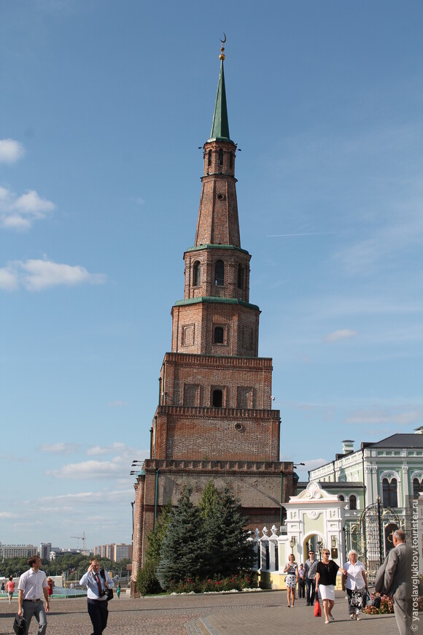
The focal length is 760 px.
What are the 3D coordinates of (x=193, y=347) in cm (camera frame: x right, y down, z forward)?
(-110, 186, 4650)

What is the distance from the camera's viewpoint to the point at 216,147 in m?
50.1

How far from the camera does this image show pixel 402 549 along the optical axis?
10.2 m

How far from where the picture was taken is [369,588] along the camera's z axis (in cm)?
2319

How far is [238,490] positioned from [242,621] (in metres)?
25.8

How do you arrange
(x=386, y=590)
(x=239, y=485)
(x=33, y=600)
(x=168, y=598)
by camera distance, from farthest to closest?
1. (x=239, y=485)
2. (x=168, y=598)
3. (x=33, y=600)
4. (x=386, y=590)

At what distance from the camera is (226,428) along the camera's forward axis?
44125mm

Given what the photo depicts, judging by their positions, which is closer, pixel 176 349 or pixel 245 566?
pixel 245 566

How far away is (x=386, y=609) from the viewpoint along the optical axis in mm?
17344

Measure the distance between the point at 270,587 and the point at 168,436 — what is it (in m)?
12.6

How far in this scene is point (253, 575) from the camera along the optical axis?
3394 cm

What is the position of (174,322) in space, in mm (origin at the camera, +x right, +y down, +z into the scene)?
(-2317, 298, 47594)

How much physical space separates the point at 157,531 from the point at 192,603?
46.5 ft

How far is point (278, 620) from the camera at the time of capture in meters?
16.9

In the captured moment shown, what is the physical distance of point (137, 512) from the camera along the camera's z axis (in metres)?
45.2

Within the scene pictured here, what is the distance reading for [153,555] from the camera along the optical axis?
36.8m

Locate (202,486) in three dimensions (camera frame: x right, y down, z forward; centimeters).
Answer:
(-51, 935, 4191)

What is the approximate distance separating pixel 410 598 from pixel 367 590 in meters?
7.77

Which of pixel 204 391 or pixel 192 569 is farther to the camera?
pixel 204 391

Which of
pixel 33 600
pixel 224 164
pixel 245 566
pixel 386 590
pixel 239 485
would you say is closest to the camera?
pixel 386 590

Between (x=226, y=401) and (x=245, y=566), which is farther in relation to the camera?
(x=226, y=401)

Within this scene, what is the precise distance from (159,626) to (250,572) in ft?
59.7

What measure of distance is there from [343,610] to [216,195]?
1334 inches
